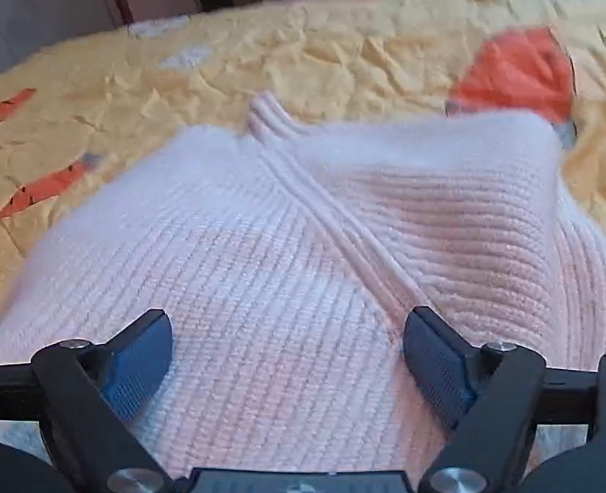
Operator: Between the sweater @ (306,238) and the spot at pixel (585,469), which is nearer the lens?
Robot: the spot at pixel (585,469)
Operator: Compute the norm of the vector from the spot at pixel (406,88) to the sweater @ (306,238).
Robot: 24.3 centimeters
Operator: what depth is the spot at pixel (598,418) at
Robot: 7.0 centimeters
Operator: How far back from the lens is the spot at pixel (357,278)?
Robot: 14.8 centimeters
Operator: The spot at pixel (27,162) is how far from the camera?
Robot: 43.1 centimeters
Operator: Assess if the spot at pixel (42,209) is at a larger distance from the camera than the spot at pixel (312,264). (Y/N)
Robot: Y
Operator: how far is the spot at pixel (27,162) from the spot at pixel (312,264) in real life
Robot: 37.7 centimeters
